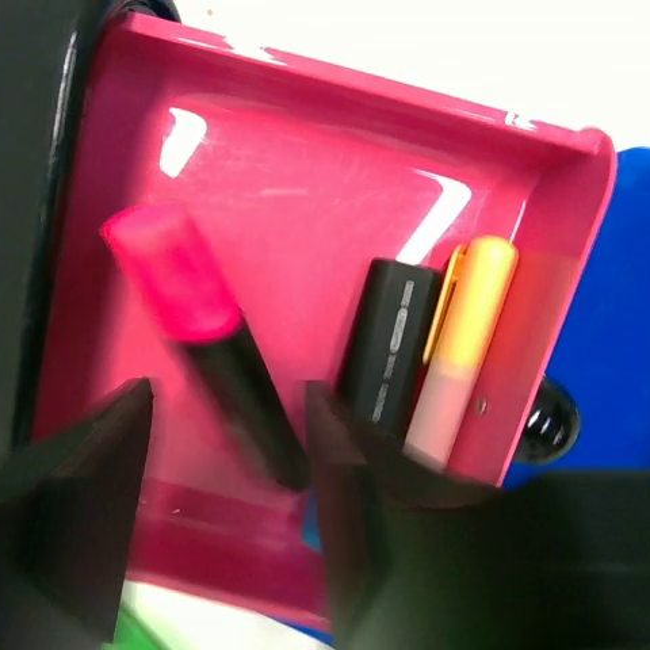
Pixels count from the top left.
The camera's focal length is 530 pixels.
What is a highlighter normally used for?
Marking important text in color.
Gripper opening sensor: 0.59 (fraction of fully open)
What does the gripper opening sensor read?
The gripper opening sensor reads 0.59 of fully open.
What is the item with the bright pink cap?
It looks like a marker or highlighter with a black body.
2cm forward along the gripper axis — would that still leave it short of the pink-capped marker at pixel (203,340)?
No.
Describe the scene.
A pink tray holds a marker with a bright pink cap, a black rectangular object and a pen with a yellow-orange cap. Dark, blurry gripper fingers reach in from the bottom of the view. Around the tray are white and blue surfaces and a black object on the left.
